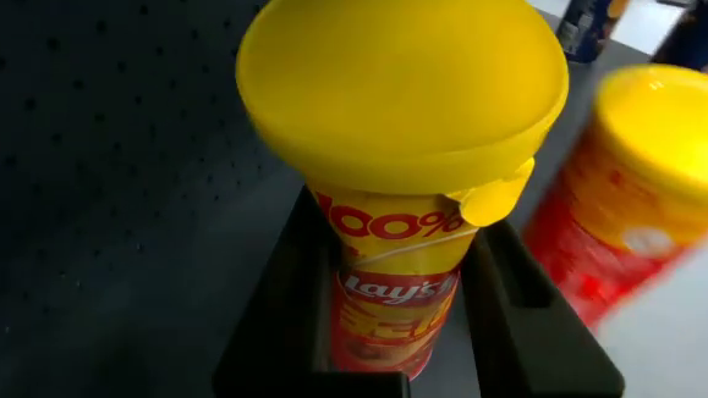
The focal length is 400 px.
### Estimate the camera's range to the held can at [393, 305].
The depth is 4.2 in.

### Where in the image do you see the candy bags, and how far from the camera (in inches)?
I can't spot any candy bags.

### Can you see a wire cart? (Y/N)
N

